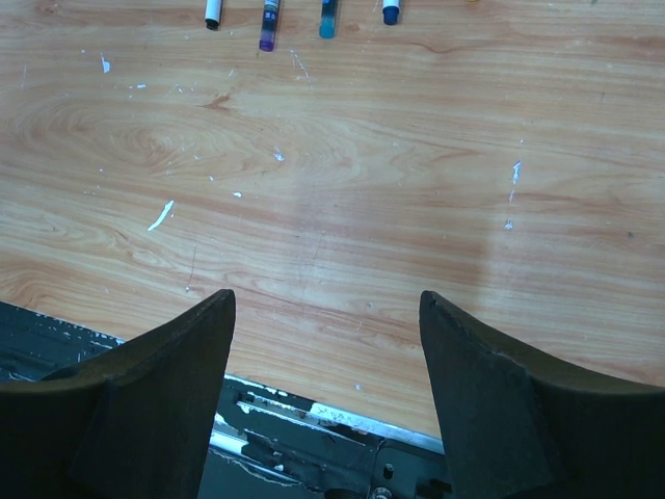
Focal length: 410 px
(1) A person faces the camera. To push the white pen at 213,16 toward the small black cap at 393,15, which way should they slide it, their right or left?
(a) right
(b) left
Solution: b
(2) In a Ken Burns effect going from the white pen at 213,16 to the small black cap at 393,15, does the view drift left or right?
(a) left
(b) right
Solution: b
